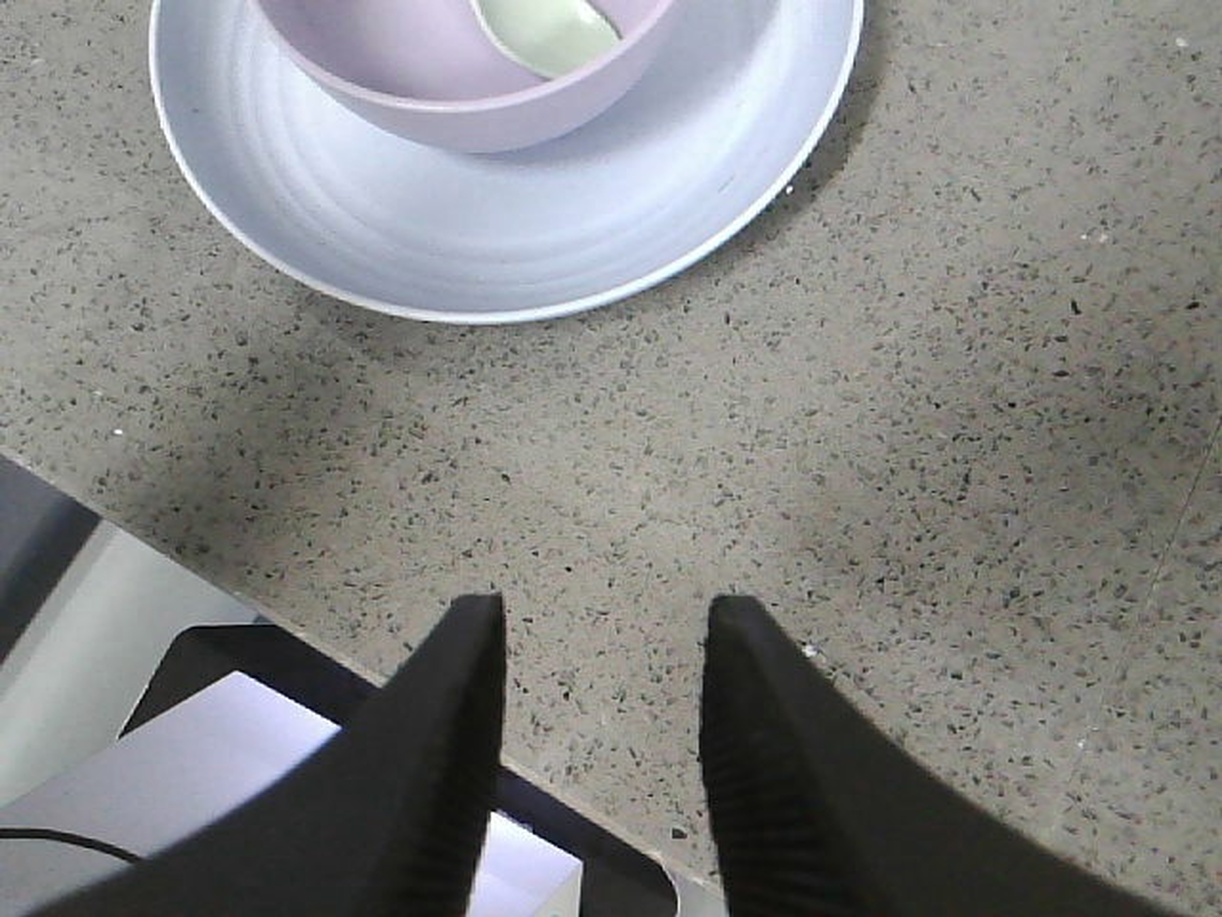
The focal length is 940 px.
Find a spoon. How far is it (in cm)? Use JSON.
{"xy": [554, 37], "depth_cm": 31.2}
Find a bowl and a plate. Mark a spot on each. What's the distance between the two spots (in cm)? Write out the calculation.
Bowl: at (413, 65), depth ≈ 31.0 cm
Plate: at (392, 224), depth ≈ 29.4 cm
Offset across the image ≈ 5.5 cm
Depth offset = 31.0 - 29.4 = 1.6 cm
Straight-line distance = √(offset across the image² + depth offset²) = √(5.5² + 1.6²) = 5.7 cm
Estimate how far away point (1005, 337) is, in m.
0.28
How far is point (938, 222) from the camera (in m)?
0.29
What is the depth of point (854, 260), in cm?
28.8
